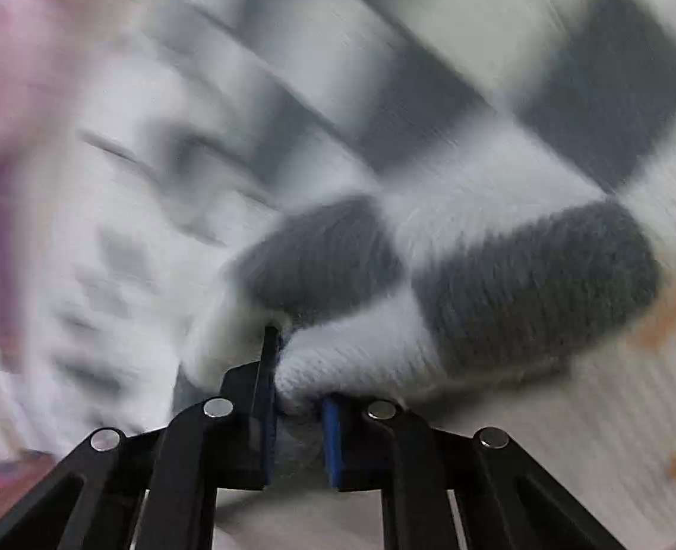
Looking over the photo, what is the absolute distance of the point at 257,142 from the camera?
0.162 metres

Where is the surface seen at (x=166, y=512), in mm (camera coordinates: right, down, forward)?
(-28, 42, 48)

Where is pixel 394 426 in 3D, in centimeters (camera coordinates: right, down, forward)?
(1.3, 3.3, 7.6)

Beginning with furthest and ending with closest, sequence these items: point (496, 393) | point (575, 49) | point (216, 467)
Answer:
point (496, 393), point (575, 49), point (216, 467)

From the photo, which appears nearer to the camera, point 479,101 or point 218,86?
point 479,101

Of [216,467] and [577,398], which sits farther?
[577,398]

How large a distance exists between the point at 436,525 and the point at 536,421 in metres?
0.111

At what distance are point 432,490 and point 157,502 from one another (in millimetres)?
49

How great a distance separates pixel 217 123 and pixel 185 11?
0.081 m

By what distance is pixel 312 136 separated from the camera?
0.150 metres

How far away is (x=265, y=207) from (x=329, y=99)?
5.9 cm

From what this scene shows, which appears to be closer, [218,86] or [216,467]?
[216,467]

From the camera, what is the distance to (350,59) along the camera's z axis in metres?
0.132

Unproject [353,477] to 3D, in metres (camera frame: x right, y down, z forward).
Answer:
(0.004, 0.043, 0.070)

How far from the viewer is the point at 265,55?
0.148 metres

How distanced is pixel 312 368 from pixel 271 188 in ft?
0.326

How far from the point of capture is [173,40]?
169mm

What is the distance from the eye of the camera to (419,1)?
0.113 meters

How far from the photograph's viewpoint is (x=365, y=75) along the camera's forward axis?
0.432 ft

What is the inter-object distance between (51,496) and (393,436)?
0.241ft

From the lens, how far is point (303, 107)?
148 millimetres

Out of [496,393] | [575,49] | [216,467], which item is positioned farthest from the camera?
[496,393]

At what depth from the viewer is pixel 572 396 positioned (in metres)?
0.125
